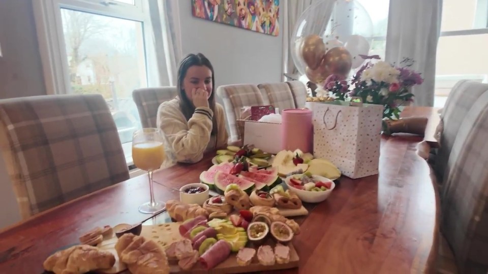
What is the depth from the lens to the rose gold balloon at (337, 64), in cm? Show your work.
Opposite edges: (341, 47), (341, 77)
Real size across the view ≈ 16.0 cm
Size in pixels = 77 − 47 = 30 px
Focal length ≈ 290 px
Depth = focal length × real size / size in pixels = 290 × 16.0 / 30 = 154.7 cm
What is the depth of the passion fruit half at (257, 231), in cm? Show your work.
Opposite edges: (246, 231), (269, 231)
Real size across the view ≈ 4.4 cm
Size in pixels = 269 − 246 = 23 px
Depth = focal length × real size / size in pixels = 290 × 4.4 / 23 = 55.5 cm
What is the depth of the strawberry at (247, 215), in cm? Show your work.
Opposite edges: (239, 211), (252, 219)
Real size across the view ≈ 3.2 cm
Size in pixels = √((252 − 239)² + (219 − 211)²) = 15 px
Depth = focal length × real size / size in pixels = 290 × 3.2 / 15 = 61.9 cm
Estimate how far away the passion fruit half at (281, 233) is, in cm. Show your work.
Opposite edges: (270, 232), (293, 232)
Real size across the view ≈ 4.5 cm
Size in pixels = 293 − 270 = 23 px
Depth = focal length × real size / size in pixels = 290 × 4.5 / 23 = 56.7 cm
